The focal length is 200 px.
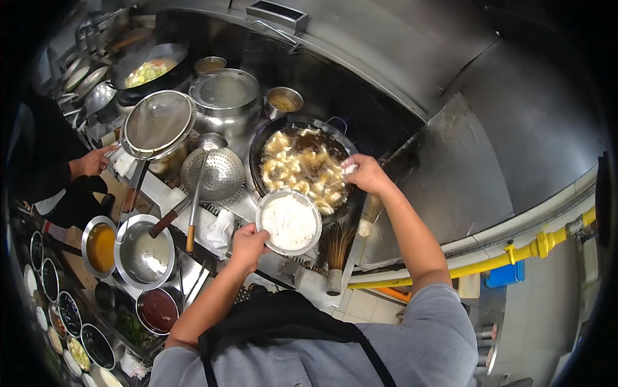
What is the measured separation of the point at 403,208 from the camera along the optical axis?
14.43 inches

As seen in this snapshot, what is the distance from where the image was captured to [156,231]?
41.0 cm

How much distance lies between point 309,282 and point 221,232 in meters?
0.327

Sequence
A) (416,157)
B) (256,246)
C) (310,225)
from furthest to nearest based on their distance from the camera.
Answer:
(416,157), (310,225), (256,246)

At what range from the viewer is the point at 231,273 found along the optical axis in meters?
0.336

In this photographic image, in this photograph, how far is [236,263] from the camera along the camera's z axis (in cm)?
34.7

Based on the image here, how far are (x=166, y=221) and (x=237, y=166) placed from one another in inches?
13.65

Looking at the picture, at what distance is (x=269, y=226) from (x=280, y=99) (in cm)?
67.4

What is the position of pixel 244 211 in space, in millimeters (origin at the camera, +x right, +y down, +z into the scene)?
(-234, 38, 691)

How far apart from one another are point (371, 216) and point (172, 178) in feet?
2.713

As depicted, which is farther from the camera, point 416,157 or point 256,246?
point 416,157

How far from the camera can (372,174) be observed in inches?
15.69

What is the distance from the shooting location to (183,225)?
0.551 meters

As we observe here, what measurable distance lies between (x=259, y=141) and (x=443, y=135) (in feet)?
2.146

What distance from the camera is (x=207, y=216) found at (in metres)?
0.580

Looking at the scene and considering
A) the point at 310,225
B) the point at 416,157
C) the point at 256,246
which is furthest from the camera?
the point at 416,157

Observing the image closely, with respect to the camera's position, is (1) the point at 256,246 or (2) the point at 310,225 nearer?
(1) the point at 256,246

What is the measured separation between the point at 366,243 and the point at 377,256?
0.107 meters

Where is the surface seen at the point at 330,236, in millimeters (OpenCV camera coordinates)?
(79, 129, 721)

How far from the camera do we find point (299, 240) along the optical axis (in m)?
0.469

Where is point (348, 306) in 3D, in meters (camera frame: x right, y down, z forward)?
(0.314, 0.844, 1.414)

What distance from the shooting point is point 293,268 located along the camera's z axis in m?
0.616

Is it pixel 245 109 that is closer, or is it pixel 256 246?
pixel 256 246
